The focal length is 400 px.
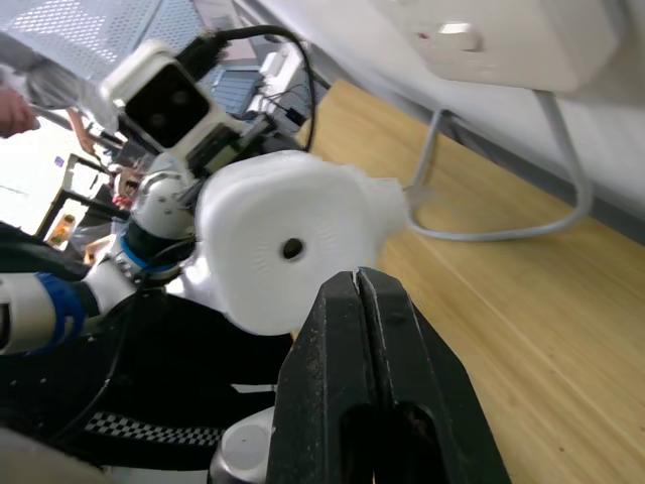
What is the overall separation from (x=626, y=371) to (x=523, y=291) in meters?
0.078

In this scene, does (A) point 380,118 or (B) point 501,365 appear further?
(A) point 380,118

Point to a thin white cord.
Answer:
(519, 234)

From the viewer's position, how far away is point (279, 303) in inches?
5.46

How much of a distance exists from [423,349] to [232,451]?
17.97 inches

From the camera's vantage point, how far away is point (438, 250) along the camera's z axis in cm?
35.5

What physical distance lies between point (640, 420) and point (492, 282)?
12.2 cm

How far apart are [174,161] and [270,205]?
0.444 ft

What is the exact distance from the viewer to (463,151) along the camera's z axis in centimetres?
38.3

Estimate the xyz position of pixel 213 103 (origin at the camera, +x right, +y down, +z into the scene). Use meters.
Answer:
(-0.063, -0.079, 0.225)

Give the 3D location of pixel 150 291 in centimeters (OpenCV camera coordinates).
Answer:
(-16.7, 5.1, 38.2)

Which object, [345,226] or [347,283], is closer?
[347,283]

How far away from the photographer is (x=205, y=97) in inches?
8.73

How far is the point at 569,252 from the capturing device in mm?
280

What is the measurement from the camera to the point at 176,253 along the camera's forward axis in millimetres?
354

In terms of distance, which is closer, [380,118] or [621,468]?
[621,468]

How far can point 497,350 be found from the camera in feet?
0.934

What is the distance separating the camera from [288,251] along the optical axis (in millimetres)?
136
